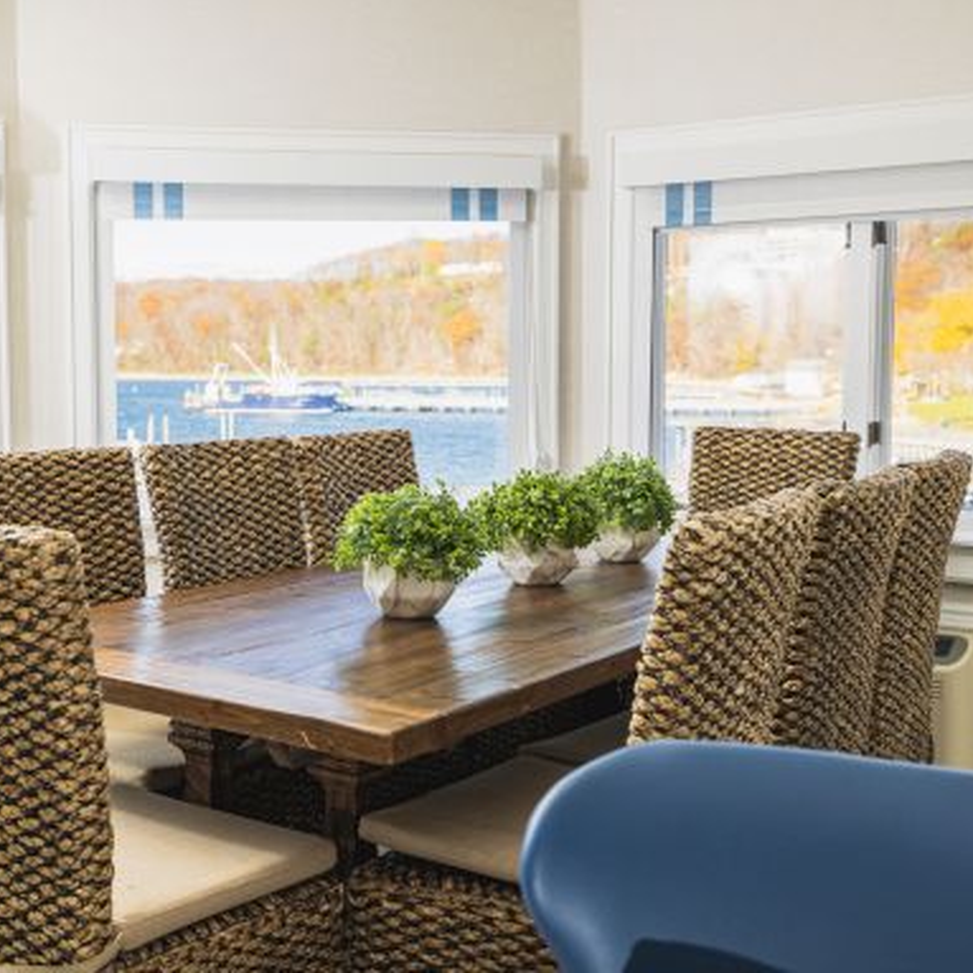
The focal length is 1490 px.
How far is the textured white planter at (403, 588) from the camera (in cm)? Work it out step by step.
Edges: (362, 572), (454, 593)
True size ~ 17.3 cm
Size in pixels = sqrt((454 - 362)**2 + (593 - 572)**2) = 94 px
Distance from the camera = focal length * true size / size in pixels = 1490 * 17.3 / 94 = 274.2 cm
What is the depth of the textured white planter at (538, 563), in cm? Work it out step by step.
Edges: (498, 562), (578, 559)
True size ~ 16.8 cm
Size in pixels = sqrt((578 - 498)**2 + (562 - 559)**2) = 80 px
Distance from the camera = focal length * true size / size in pixels = 1490 * 16.8 / 80 = 312.9 cm
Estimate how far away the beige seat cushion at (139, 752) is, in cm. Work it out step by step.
Edges: (144, 711), (144, 788)
True size ~ 15.2 cm
Size in pixels = 788 - 711 = 77 px
Distance from the camera = focal length * true size / size in pixels = 1490 * 15.2 / 77 = 294.1 cm
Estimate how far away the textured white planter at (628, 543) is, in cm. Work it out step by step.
Edges: (594, 545), (656, 546)
True size ~ 14.4 cm
Size in pixels = sqrt((656 - 594)**2 + (546 - 545)**2) = 62 px
Distance from the camera = focal length * true size / size in pixels = 1490 * 14.4 / 62 = 346.1 cm
